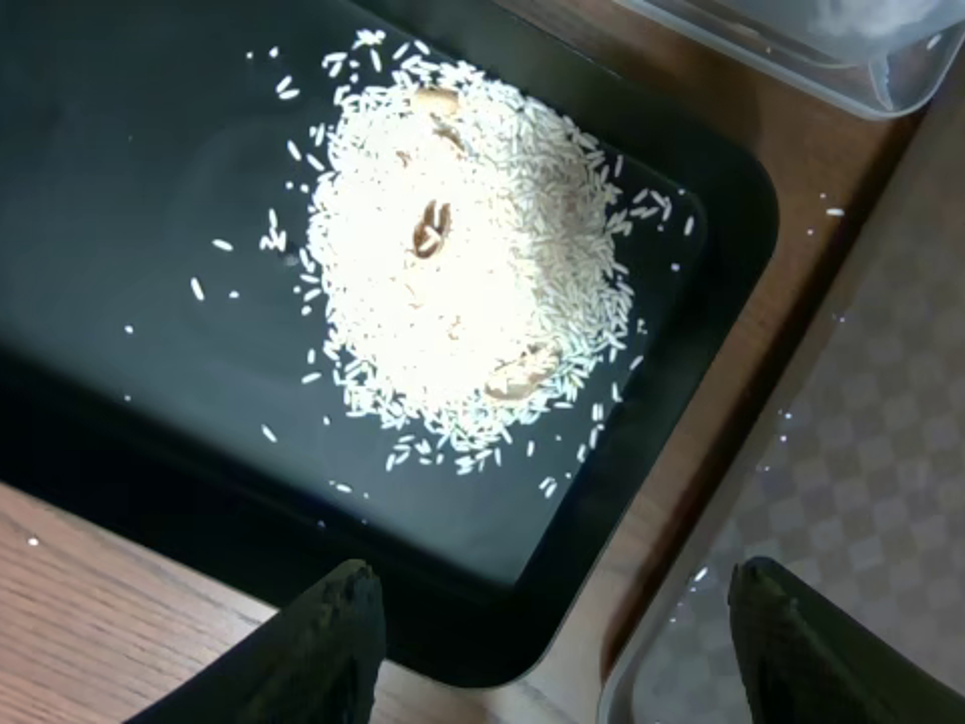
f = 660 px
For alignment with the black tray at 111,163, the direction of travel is left.
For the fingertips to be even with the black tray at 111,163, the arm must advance 150 mm.
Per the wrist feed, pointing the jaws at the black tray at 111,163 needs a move up.
